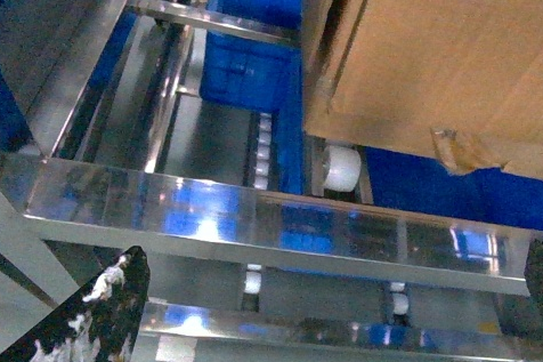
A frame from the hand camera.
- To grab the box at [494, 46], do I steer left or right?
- Right.
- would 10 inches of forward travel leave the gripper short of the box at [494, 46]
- No.
